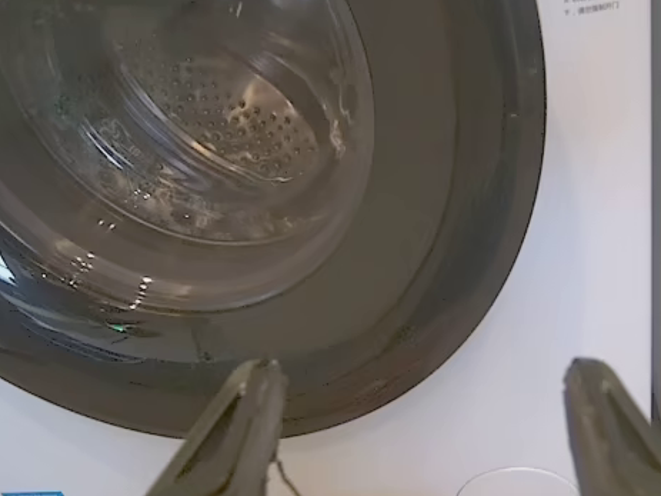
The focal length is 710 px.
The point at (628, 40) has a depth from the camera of 380 millimeters.
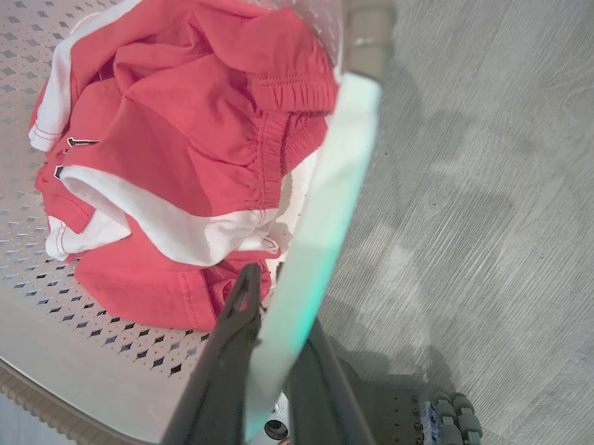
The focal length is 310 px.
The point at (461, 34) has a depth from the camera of 360 millimeters.
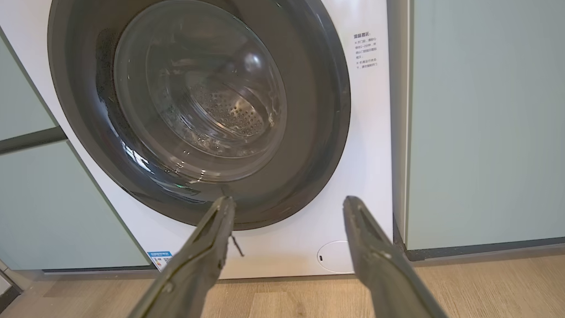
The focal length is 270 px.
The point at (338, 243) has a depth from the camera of 587 millimeters.
